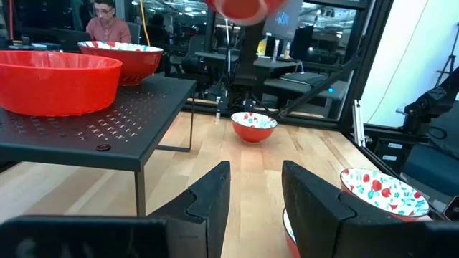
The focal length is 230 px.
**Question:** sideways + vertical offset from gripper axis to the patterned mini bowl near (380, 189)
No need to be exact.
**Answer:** 221 millimetres right, 152 millimetres down.

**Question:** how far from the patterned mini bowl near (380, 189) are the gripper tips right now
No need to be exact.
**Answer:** About 340 millimetres.

